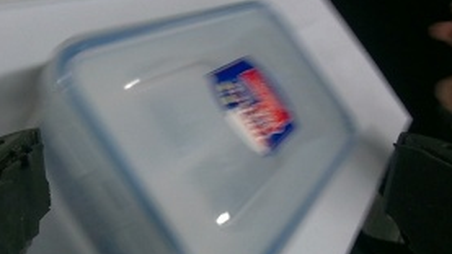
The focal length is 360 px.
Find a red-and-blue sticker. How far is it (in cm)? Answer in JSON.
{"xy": [258, 113], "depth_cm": 18.8}
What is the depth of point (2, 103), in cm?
18.0
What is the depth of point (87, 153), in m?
0.131
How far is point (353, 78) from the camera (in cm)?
46.6
